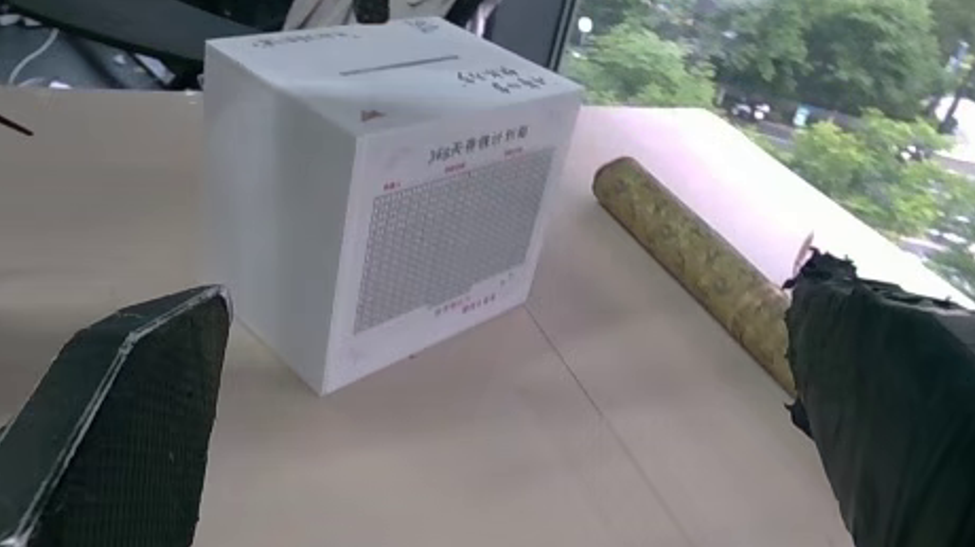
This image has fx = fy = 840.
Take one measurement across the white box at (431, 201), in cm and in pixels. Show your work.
Real span: about 19.4 cm
Edges: (205, 217), (554, 193)
Span in the image = sqrt((554 - 205)^2 + (217 - 193)^2) = 350 px
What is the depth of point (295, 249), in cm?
39.6
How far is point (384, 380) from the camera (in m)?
0.428
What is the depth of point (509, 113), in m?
0.421
